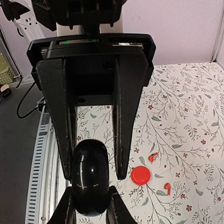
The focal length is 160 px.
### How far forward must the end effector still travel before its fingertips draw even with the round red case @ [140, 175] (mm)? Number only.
188

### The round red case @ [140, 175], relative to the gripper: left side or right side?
right

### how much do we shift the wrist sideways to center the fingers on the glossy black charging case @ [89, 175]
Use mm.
left 1

